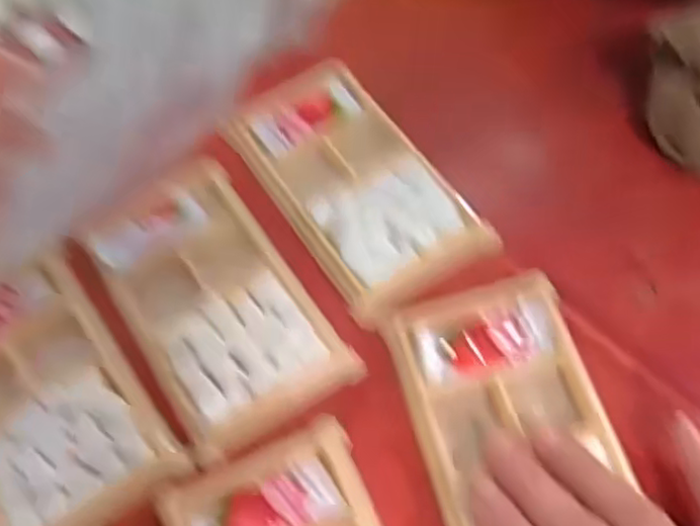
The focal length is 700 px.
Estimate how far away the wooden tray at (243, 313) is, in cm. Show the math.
Endpoints: (148, 196), (283, 424)
Physical size ~ 12.3 cm
Size in the image = sqrt((283 - 148)**2 + (424 - 196)**2) = 265 px
Depth = focal length * physical size / size in the image = 700 * 12.3 / 265 = 32.5 cm
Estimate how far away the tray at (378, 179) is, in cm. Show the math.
Endpoints: (283, 83), (429, 287)
Physical size ~ 12.6 cm
Size in the image = sqrt((429 - 283)**2 + (287 - 83)**2) = 251 px
Depth = focal length * physical size / size in the image = 700 * 12.6 / 251 = 35.1 cm
